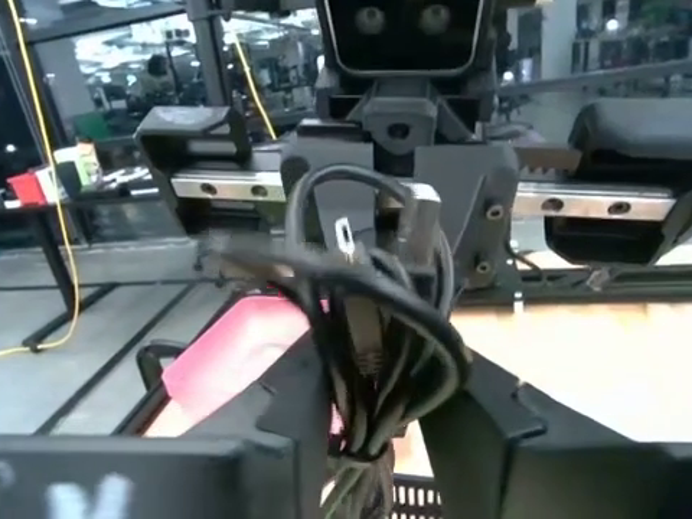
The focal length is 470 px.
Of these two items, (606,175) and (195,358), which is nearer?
(606,175)

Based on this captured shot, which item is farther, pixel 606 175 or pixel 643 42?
pixel 643 42

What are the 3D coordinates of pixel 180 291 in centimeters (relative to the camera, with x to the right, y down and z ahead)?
(-105.1, 20.7, 292.1)

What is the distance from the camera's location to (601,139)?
136mm

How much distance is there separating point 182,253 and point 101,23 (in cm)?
173.5

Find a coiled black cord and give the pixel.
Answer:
[371,339]

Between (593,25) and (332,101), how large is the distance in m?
3.914

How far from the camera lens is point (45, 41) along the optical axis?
332.8 centimetres

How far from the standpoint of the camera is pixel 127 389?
6.582ft

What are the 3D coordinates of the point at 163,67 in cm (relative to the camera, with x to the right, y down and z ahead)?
(-132.0, -138.9, 331.5)

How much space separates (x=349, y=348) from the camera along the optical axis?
0.082m

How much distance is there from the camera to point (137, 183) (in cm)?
206.9

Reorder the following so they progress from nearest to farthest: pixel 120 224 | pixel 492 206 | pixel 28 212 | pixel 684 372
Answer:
pixel 492 206, pixel 684 372, pixel 28 212, pixel 120 224

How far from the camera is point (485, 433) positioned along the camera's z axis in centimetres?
6.8

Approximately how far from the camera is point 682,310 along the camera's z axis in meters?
0.591

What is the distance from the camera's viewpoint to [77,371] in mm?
2192

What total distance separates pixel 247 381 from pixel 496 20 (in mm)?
482

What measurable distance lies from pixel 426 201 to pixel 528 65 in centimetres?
379.0
